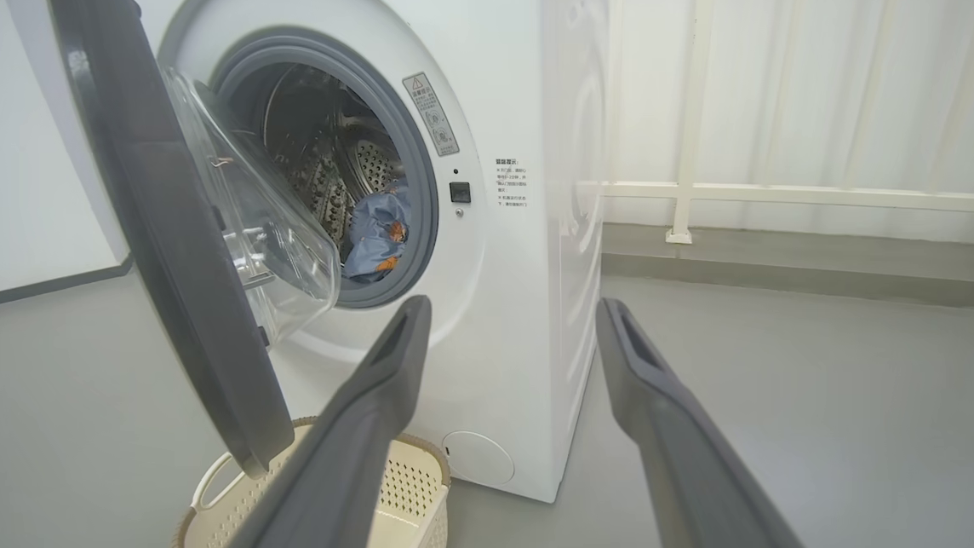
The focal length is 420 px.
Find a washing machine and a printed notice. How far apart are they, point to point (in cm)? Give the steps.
Washing machine: at (393, 52), depth: about 39.8 cm
Printed notice: at (416, 84), depth: about 40.5 cm
Difference across the image: about 3.5 cm
Depth difference = 40.5 - 39.8 = 0.7 cm
Distance = sqrt(difference across the image^2 + depth difference^2) = sqrt(3.5^2 + 0.7^2) = 3.6 cm
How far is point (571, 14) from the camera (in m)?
0.408
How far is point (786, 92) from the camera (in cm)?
106.3
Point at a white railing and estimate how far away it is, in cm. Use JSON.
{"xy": [931, 199], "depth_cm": 101.7}
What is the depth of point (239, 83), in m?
0.474
